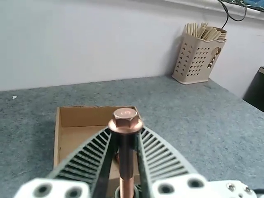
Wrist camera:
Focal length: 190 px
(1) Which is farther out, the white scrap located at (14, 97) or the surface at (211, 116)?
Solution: The surface at (211, 116)
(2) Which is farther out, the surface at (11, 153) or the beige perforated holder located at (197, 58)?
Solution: The beige perforated holder located at (197, 58)
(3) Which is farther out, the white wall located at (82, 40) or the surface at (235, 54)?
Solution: The surface at (235, 54)
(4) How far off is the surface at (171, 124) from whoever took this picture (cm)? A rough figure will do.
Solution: 45cm
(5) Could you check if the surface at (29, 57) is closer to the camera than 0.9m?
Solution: Yes
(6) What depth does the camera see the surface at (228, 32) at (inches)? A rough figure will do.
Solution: 29in
